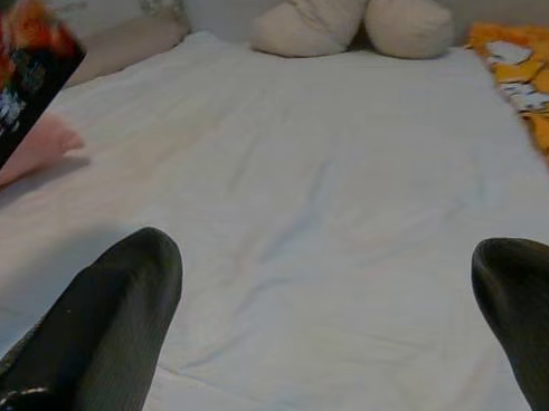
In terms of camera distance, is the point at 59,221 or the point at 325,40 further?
the point at 325,40

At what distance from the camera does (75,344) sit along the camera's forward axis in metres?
0.061

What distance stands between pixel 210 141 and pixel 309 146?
0.133 metres

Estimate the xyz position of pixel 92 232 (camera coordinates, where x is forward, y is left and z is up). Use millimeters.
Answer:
(425, 168, -26)

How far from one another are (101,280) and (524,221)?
446 millimetres

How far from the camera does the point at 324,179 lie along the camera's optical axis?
20.28 inches

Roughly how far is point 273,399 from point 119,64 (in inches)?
34.05

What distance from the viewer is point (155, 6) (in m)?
1.132

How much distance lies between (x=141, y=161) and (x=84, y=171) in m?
0.065

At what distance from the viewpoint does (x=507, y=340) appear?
0.088 m

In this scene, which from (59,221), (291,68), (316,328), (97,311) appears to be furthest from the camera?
(291,68)

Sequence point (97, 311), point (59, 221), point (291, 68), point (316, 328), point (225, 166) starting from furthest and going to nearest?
point (291, 68) > point (225, 166) > point (59, 221) > point (316, 328) > point (97, 311)

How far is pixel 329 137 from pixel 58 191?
337 millimetres

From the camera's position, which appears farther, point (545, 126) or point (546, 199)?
point (545, 126)

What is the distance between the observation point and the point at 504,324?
0.290ft

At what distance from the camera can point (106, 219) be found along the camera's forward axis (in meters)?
0.447

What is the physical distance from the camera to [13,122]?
0.281 meters

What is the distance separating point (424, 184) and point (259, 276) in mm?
235

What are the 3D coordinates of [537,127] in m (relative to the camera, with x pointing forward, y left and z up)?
(0.613, -0.364, 0.108)

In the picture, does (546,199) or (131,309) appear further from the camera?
(546,199)

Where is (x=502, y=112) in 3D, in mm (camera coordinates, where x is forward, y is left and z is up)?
(692, -355, 145)

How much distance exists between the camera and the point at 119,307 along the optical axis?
0.069 metres

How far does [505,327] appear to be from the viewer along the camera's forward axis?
8.8 centimetres
